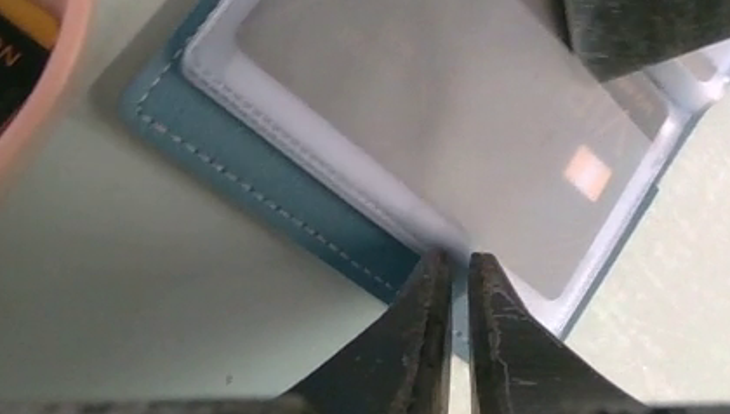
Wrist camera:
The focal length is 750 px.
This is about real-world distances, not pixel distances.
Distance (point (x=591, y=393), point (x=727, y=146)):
12 centimeters.
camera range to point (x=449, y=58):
14 centimeters.
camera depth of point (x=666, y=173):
17 centimeters.
